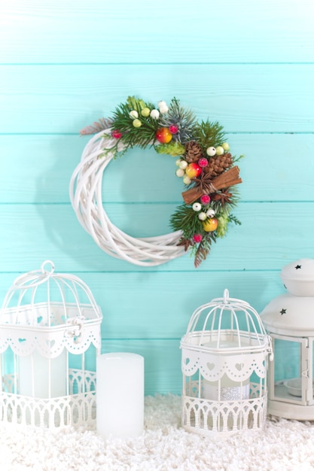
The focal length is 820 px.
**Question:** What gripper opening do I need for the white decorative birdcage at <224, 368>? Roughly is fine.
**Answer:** About 0.1 meters

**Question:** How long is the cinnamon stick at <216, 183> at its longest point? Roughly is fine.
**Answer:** About 0.1 meters

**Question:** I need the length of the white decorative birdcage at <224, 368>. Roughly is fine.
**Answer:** About 0.2 meters

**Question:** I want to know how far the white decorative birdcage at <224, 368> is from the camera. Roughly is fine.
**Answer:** About 1.1 meters

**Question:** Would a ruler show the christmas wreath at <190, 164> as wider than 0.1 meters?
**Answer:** Yes

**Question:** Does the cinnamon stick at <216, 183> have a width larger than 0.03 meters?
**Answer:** No

